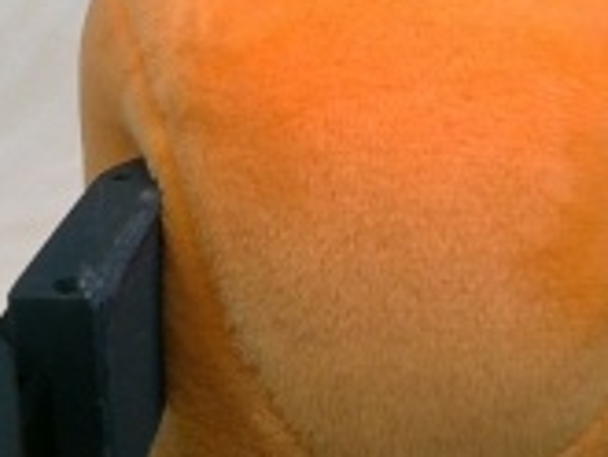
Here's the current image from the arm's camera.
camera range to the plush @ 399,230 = 7.4 centimeters.
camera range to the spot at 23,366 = 6.8 centimeters.
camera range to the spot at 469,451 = 7.4 centimeters.
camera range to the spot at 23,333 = 6.7 centimeters.
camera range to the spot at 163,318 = 8.3 centimeters.
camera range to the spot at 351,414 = 7.5 centimeters.
